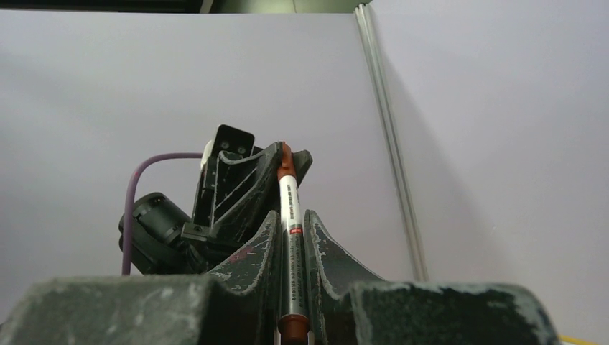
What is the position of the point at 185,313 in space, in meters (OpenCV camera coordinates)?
(-0.012, 0.014, 0.031)

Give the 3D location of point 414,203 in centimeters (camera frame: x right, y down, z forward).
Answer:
(34.6, 8.9, 97.5)

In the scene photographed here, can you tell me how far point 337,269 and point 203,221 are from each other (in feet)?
0.66

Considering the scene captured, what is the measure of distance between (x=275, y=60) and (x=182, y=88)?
0.861 feet

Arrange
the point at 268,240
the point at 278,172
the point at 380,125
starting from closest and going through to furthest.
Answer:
the point at 268,240
the point at 278,172
the point at 380,125

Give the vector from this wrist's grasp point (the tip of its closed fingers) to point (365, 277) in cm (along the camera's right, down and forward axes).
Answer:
(1.9, 0.5, -7.2)

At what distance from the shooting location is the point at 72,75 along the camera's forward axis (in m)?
0.65

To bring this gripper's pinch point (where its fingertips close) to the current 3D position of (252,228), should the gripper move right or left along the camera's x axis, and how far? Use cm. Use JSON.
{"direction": "left", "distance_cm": 3.3}

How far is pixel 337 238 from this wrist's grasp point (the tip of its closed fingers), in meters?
0.77

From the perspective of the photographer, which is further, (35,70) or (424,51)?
(424,51)

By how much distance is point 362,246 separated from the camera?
92.4 centimetres

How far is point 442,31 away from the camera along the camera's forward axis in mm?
771

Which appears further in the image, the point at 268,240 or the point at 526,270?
the point at 526,270

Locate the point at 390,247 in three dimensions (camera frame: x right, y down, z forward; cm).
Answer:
(26.7, 22.7, 96.8)

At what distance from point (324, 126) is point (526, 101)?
1.579ft

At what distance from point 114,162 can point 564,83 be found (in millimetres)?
921

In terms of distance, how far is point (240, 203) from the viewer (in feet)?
0.68

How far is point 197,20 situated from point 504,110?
29.85 inches

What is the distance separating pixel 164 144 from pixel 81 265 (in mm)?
300

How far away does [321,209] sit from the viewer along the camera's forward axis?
0.87 meters

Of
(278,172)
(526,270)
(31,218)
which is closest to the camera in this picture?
(278,172)

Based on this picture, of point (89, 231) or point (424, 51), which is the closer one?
point (89, 231)

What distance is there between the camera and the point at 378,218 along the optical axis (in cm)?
95.6

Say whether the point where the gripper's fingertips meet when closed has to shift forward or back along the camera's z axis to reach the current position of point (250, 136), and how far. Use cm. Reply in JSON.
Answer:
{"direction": "forward", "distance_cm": 19.3}

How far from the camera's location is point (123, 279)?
33 mm

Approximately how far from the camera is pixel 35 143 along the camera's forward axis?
61.5cm

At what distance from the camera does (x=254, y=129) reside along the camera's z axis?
810mm
